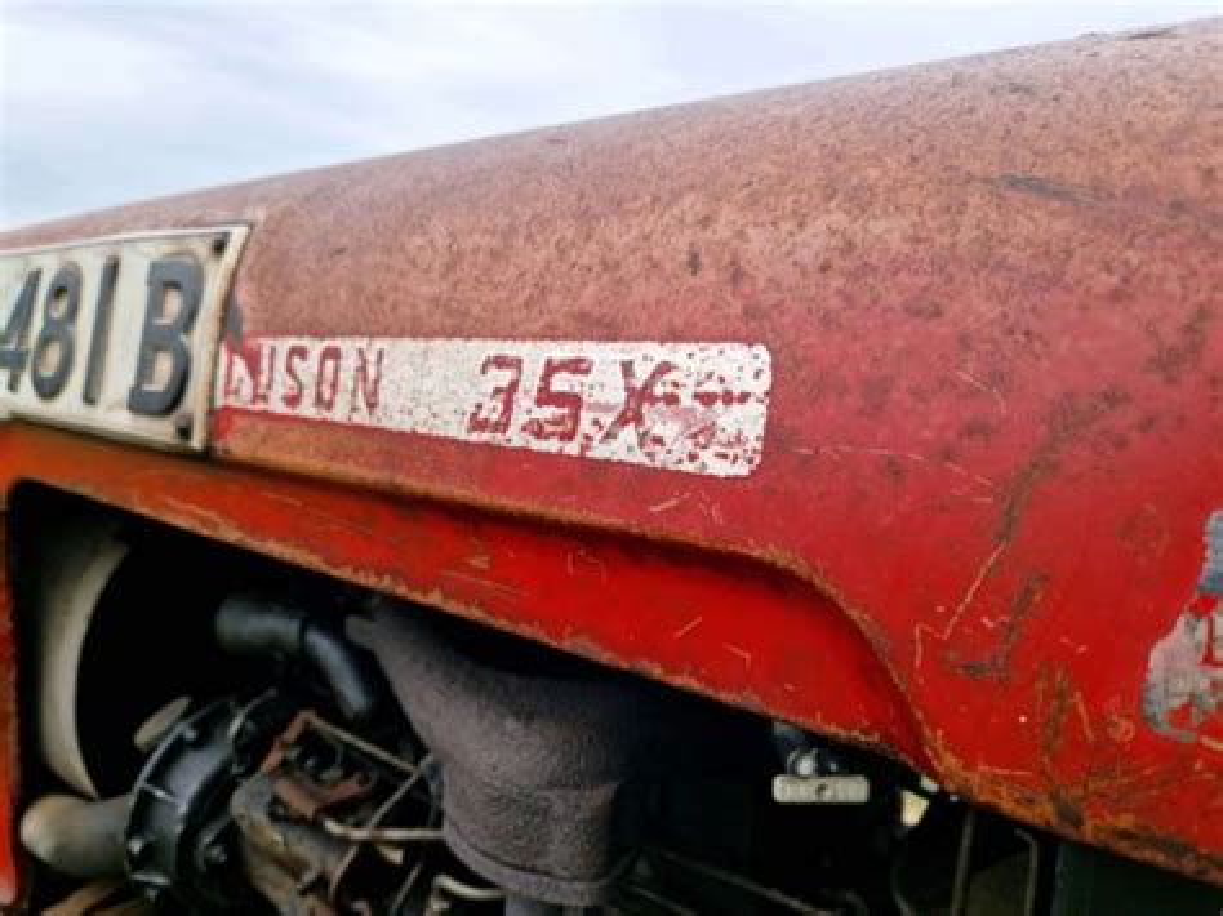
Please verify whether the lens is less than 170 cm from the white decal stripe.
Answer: Yes
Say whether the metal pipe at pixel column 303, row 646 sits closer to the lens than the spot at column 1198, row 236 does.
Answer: No
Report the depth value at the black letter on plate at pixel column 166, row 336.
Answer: 88.8 cm
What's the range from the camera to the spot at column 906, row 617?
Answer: 62.1 cm
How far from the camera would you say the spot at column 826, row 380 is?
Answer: 63.8 cm
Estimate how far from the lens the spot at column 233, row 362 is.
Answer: 85.2 cm
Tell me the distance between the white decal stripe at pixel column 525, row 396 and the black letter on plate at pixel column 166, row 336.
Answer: 26.3 cm
